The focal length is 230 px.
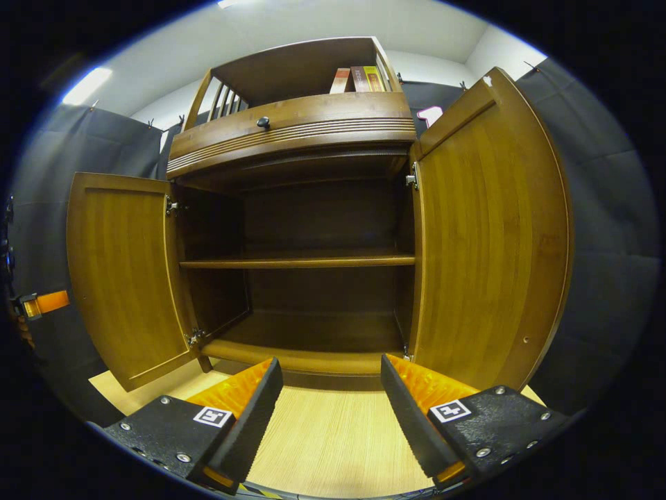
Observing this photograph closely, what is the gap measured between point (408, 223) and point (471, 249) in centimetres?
30.5

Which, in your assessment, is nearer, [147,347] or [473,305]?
[473,305]

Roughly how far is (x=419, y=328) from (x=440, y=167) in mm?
318

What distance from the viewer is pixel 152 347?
339mm

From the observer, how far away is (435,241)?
31.9 centimetres

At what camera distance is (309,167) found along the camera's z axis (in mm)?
493

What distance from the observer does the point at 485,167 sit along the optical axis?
0.158 metres

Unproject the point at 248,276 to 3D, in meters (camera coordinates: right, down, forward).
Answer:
(-0.359, 0.125, 0.895)

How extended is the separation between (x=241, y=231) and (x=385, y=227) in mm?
566

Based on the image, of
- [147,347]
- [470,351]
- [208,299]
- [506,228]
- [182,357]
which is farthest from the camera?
[208,299]

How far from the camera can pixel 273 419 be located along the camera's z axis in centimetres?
34.6

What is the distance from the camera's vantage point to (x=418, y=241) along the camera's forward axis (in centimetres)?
38.6

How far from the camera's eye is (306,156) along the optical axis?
1.334ft

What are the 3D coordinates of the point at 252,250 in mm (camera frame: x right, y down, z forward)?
(-332, 1, 873)

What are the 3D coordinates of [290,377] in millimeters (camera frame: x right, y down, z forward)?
(-120, 422, 542)

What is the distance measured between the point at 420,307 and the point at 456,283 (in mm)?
148

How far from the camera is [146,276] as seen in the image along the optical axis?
1.211ft

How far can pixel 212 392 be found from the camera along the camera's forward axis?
0.283 feet

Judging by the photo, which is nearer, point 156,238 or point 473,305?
point 473,305

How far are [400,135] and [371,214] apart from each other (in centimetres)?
46.2

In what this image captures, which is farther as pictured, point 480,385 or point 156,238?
point 156,238

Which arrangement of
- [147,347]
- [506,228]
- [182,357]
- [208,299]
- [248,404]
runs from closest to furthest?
[248,404], [506,228], [147,347], [182,357], [208,299]

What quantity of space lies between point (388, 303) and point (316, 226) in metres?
0.445
